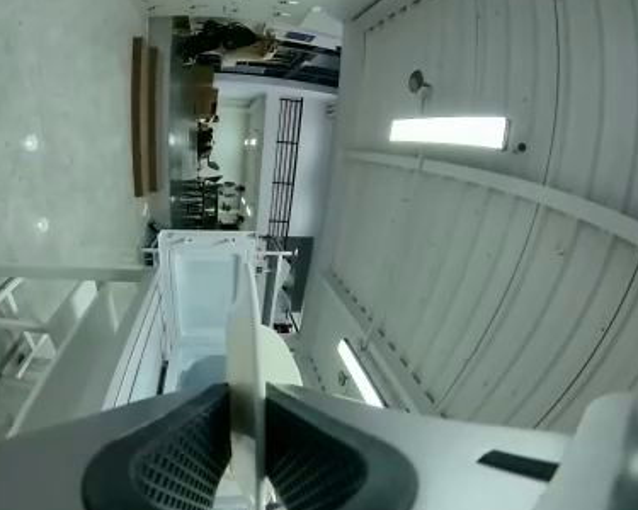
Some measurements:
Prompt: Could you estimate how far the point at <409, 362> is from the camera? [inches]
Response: 100.5

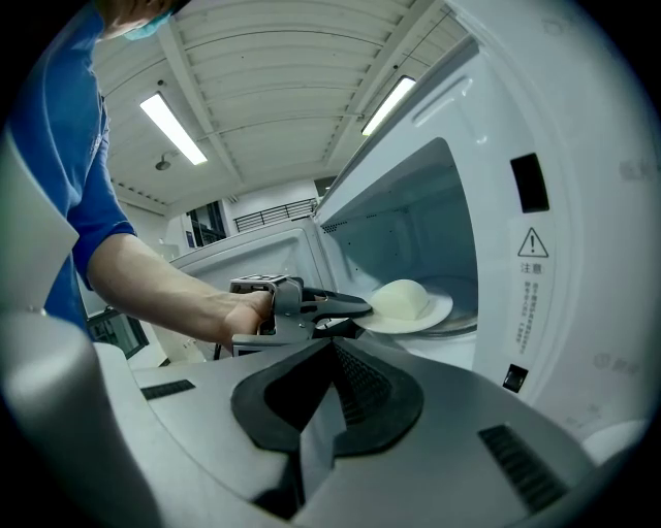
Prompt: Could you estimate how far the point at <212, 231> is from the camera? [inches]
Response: 147.0

